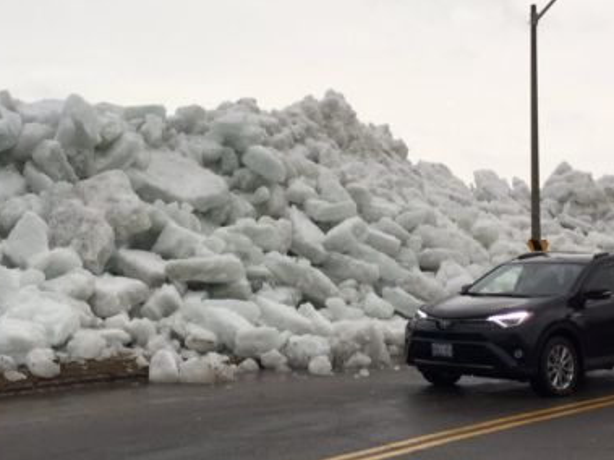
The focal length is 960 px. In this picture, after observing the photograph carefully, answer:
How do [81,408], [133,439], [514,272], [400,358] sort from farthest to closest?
[400,358] → [514,272] → [81,408] → [133,439]

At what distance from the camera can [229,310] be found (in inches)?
634

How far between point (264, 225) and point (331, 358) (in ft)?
17.6

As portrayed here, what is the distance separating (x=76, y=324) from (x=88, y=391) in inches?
80.8

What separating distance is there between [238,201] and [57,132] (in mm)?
4319

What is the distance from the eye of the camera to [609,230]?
36.7 metres

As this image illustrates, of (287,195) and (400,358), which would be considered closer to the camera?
(400,358)

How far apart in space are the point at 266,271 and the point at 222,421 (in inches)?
365

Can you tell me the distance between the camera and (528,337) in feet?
37.6

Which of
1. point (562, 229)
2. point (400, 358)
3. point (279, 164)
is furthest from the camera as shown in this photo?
point (562, 229)

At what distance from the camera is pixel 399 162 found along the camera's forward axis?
32798 millimetres

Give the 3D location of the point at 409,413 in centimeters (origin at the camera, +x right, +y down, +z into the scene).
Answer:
(107, 194, 1037)

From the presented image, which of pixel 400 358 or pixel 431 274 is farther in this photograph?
pixel 431 274

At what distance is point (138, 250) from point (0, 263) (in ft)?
9.16

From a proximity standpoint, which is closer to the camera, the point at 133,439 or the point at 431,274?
the point at 133,439

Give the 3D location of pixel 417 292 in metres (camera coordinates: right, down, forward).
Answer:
(2.39, 1.37, 21.57)

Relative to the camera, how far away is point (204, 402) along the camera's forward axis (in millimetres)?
11207

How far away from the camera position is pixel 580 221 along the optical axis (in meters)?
37.0

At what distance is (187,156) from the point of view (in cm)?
2227

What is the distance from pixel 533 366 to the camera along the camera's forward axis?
1146 cm

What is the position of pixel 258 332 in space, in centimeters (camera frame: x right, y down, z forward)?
(-75, 159, 1494)

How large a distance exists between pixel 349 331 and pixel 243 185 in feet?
24.9

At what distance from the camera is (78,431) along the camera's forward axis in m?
9.16
